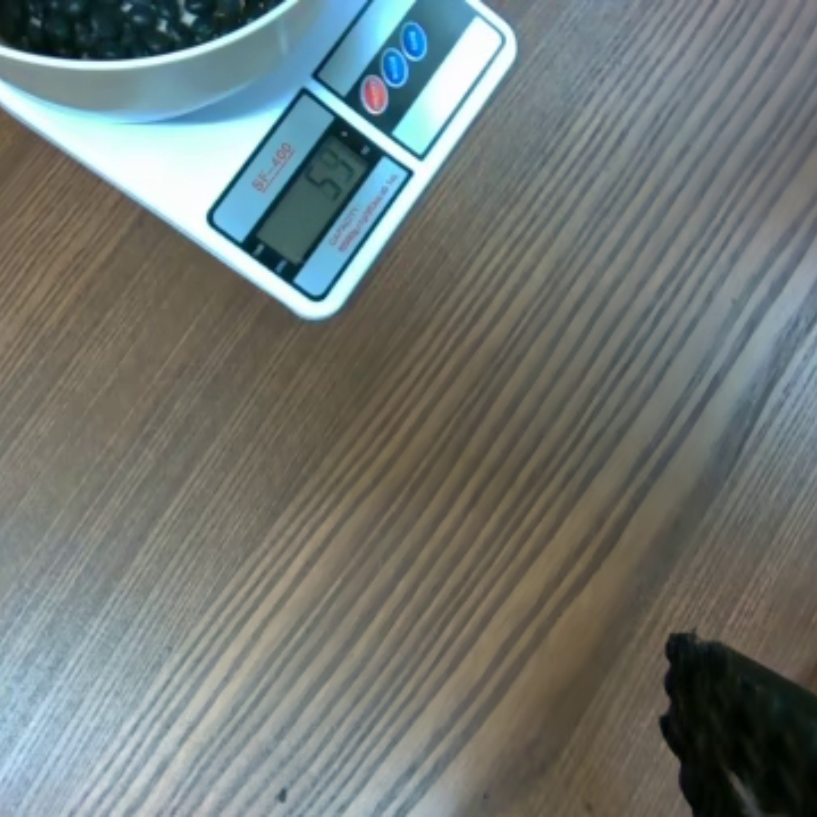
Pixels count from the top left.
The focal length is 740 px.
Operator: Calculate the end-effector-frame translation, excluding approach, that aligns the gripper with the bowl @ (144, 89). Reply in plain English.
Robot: 58 millimetres to the left and 62 millimetres up in the gripper's frame.
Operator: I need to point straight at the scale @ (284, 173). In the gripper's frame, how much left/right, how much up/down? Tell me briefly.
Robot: Go 22 millimetres to the left and 29 millimetres up.
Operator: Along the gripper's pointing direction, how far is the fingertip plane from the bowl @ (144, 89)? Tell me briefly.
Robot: That'd be 166 millimetres.
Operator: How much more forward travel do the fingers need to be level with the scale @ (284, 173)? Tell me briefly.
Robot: Close to 226 millimetres.
